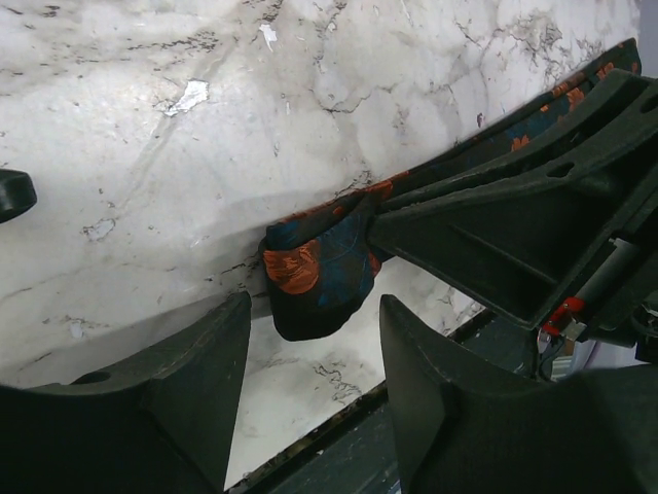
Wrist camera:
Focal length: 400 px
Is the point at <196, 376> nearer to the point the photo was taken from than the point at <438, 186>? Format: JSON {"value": true}
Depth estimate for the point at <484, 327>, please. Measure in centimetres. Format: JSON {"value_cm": 31.3}
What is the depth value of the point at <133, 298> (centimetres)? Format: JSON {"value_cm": 13.1}
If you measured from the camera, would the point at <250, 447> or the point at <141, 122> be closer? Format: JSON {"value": "point at <141, 122>"}
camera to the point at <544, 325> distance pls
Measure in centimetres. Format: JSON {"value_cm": 17.1}
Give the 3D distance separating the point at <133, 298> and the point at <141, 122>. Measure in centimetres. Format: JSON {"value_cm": 5.6}
